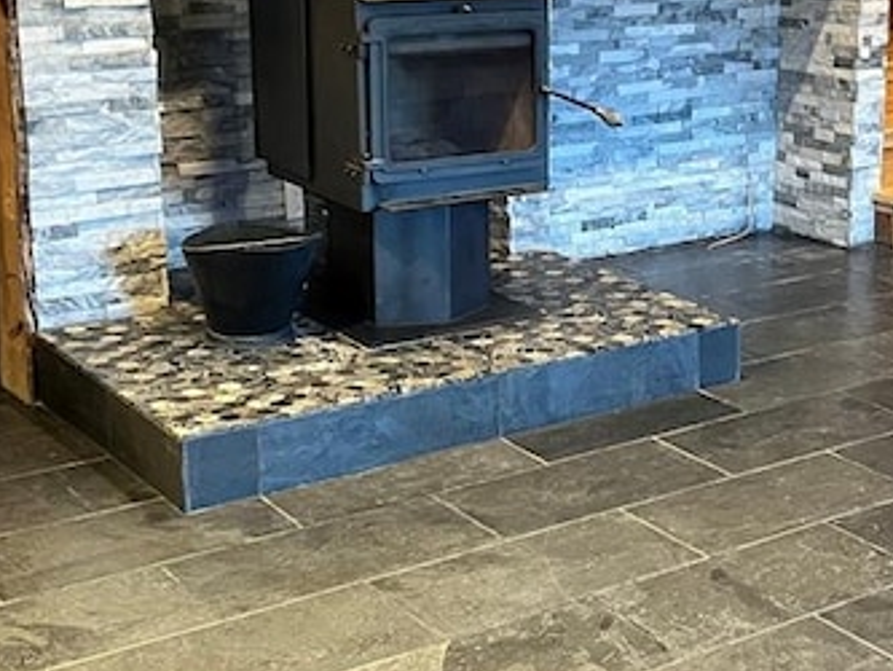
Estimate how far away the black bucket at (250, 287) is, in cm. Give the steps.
Edge pixels: (183, 251), (318, 251)
Real span ≈ 33.1 cm
Span in the image = 318 − 183 = 135 px
Focal length ≈ 1660 px
Depth = focal length × real span ÷ span in the image = 1660 × 33.1 ÷ 135 = 407.0 cm
